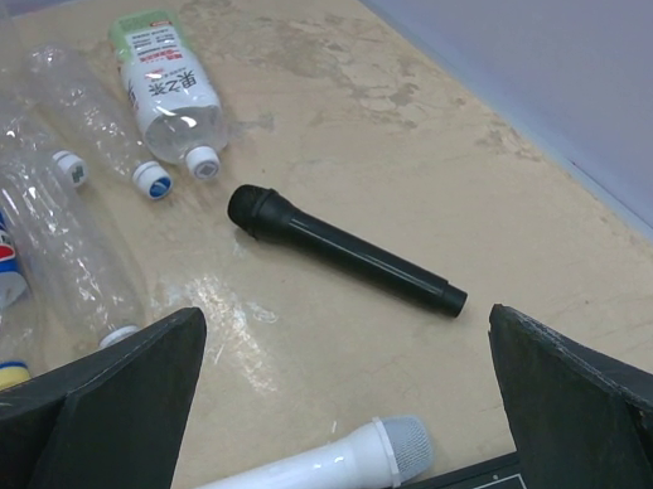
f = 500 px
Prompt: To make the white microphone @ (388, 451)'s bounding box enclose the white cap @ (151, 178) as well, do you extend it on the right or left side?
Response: left

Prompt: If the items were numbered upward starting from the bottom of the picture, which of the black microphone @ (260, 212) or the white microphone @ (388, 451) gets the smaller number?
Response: the white microphone

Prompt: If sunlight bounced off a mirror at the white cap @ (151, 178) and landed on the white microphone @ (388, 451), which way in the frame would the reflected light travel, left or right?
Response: right

